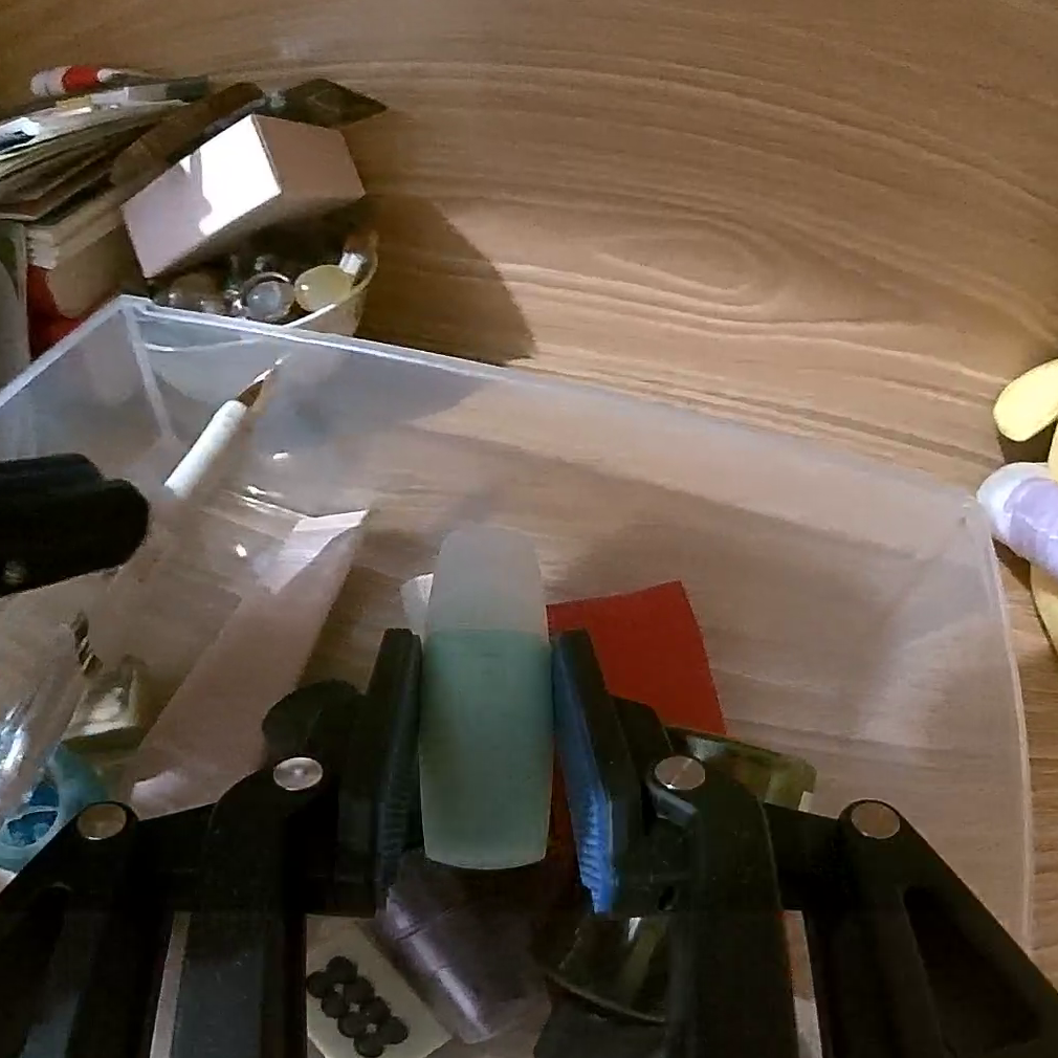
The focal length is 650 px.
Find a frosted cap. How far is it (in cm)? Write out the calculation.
Location: (488, 583)
Edge pixels: (434, 579), (542, 582)
Apparent size = √((542 − 434)² + (582 − 579)²) = 108 px
True size ≈ 2.2 cm
Distance = focal length × true size ÷ apparent size = 650 × 2.2 ÷ 108 = 13.2 cm
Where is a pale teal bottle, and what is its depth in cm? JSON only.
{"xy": [488, 721], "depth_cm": 10.9}
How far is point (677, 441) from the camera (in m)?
0.146
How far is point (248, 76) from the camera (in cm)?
23.3
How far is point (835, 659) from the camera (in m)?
0.173
